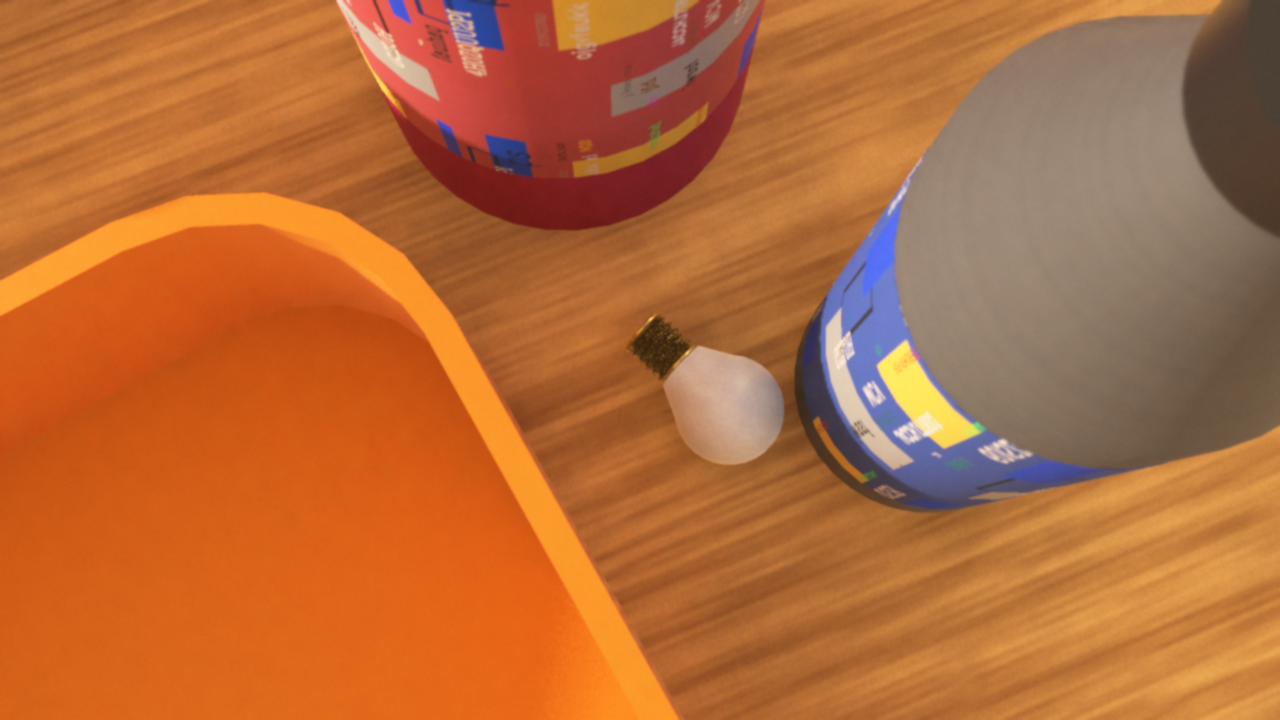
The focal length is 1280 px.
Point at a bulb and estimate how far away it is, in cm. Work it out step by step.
Location: (712, 394)
Opposite edges: (643, 324), (767, 447)
Size in pixels = √((767 - 643)² + (447 - 324)²) = 175 px
Real size ≈ 3.9 cm
Depth = focal length × real size / size in pixels = 1280 × 3.9 / 175 = 28.5 cm
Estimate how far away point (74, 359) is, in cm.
26.3
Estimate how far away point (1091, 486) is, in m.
0.29
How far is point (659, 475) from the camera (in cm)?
29.4
